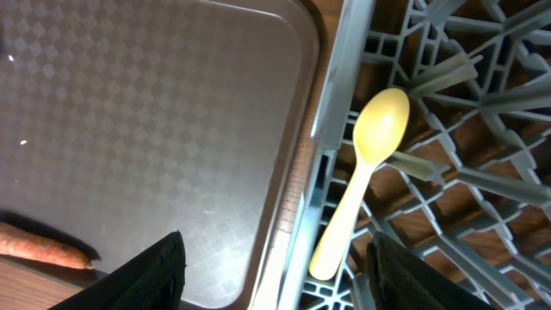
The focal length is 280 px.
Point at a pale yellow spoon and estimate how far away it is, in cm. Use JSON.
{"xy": [380, 128], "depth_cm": 18.5}
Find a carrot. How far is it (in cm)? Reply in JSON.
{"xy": [23, 244], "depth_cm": 26.3}
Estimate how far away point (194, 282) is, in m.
0.26
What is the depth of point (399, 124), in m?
0.18
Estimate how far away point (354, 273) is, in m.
0.23
